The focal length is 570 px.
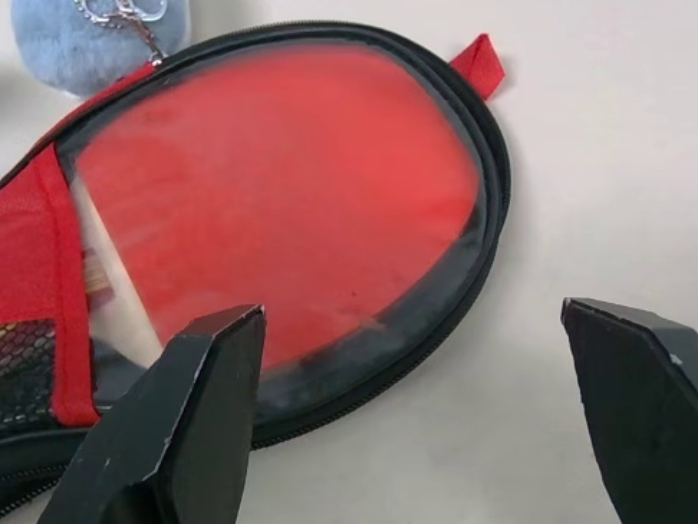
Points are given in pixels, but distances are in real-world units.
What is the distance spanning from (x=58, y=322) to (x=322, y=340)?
0.08 metres

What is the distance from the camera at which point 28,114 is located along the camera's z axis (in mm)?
258

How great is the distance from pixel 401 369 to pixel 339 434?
0.03m

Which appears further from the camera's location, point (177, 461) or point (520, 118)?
point (520, 118)

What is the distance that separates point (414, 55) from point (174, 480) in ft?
0.62

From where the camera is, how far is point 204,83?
21.8 centimetres

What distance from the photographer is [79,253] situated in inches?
6.95

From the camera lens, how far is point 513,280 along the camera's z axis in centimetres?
18.1

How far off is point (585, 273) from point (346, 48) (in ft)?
0.40

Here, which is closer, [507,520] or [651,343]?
[651,343]

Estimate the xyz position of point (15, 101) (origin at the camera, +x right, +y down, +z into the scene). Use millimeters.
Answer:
(-156, -75, 263)

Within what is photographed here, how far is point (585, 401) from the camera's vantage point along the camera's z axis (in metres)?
0.09

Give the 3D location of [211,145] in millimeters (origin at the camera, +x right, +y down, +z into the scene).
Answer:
(-49, -41, 202)

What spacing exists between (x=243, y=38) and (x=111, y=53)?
0.170 feet

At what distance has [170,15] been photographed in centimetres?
22.6

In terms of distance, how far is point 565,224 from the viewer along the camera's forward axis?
0.19 meters

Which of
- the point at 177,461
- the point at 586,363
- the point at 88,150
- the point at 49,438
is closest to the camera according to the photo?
the point at 177,461

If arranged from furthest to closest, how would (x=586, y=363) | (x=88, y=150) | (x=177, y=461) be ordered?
(x=88, y=150)
(x=586, y=363)
(x=177, y=461)

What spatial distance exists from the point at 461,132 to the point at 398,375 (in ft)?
0.29

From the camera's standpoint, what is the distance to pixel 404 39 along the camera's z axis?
0.714 feet

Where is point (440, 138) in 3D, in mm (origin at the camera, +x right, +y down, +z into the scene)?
(31, -42, 194)

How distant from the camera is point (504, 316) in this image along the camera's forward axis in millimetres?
175

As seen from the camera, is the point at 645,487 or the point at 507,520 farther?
the point at 507,520
